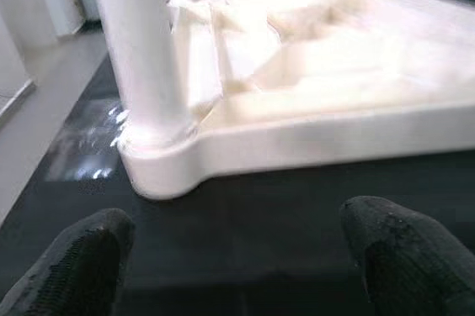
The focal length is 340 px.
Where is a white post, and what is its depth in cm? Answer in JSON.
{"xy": [133, 8], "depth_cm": 16.8}
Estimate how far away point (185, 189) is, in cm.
22.2
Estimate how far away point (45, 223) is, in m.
0.216
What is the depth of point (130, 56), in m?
0.182
